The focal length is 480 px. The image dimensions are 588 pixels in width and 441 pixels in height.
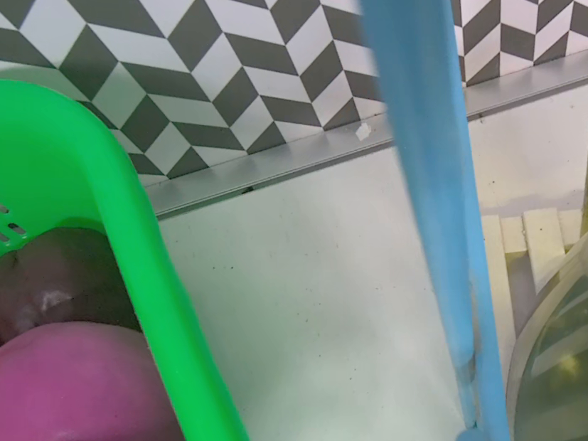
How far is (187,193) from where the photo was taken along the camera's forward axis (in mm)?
336

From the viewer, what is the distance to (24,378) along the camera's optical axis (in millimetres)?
202

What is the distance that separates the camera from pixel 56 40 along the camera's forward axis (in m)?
0.268

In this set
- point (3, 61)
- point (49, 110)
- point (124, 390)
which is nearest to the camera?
point (124, 390)

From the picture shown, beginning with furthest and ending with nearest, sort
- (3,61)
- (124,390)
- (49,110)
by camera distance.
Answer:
1. (3,61)
2. (49,110)
3. (124,390)

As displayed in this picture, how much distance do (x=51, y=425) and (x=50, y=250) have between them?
8.3 cm

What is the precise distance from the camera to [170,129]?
0.315 m

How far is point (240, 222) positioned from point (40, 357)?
0.430ft

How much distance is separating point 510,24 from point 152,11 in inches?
7.64

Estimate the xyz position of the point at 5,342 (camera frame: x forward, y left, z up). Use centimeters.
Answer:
(24.1, 11.1, -4.9)

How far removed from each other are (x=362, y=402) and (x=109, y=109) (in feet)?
0.641

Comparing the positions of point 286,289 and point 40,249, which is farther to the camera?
point 286,289

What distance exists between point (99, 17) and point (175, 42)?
0.030 metres

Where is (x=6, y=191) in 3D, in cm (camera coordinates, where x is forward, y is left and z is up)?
(26.4, 11.7, 0.9)

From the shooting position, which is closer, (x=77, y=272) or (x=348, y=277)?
(x=77, y=272)

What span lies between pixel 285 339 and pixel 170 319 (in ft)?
0.350

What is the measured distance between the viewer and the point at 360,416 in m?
0.242

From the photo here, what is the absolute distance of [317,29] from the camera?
27.2 cm

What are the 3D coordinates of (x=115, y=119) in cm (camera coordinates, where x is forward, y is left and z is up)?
(30.6, 8.7, 4.8)

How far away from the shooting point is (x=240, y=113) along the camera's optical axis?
311mm

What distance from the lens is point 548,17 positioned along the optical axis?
28.3cm

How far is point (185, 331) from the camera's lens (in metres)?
0.175

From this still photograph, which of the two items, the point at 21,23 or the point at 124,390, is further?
the point at 21,23
